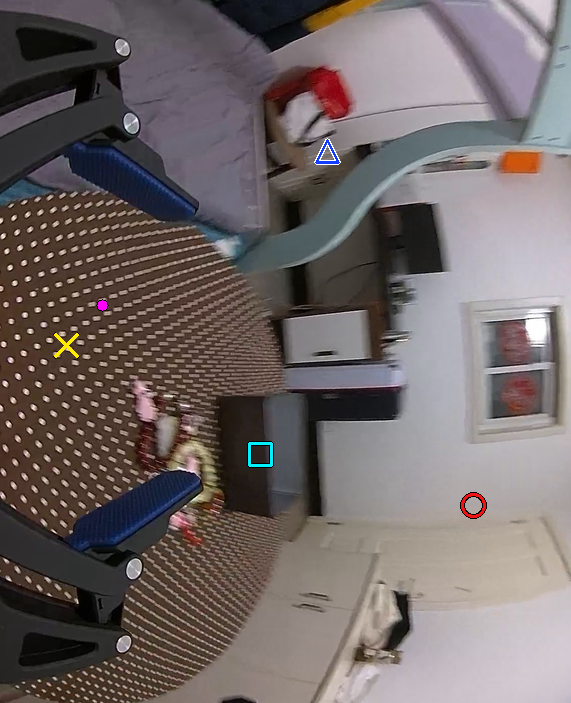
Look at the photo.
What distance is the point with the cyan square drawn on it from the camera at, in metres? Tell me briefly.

Roughly 0.32 metres from the viewpoint.

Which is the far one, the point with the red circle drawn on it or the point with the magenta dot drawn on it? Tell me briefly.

I think the point with the red circle drawn on it.

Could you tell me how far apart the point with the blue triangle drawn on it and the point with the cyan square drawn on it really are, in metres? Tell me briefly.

The distance is about 1.97 metres.

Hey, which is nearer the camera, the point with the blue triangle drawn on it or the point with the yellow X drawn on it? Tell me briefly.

The point with the yellow X drawn on it is nearer.

